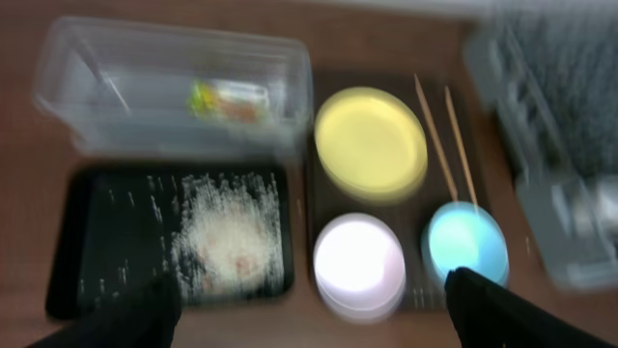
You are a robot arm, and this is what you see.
Compared with the jaws, the black tray at (114, 243) is off to the left.
The forward distance from the fingertips along the approach axis to the pale yellow plate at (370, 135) is 0.423 metres.
To be in line with the pale yellow plate, the fingertips should slide 0.096 metres right.
For the fingers to line up with the bowl at (359, 265), the hand should shift 0.066 metres right.
The range from the camera to the black tray at (114, 243) is 0.394 metres.
Counting only the direction the gripper points, the bowl at (359, 265) is ahead of the jaw tips by 0.259 metres.
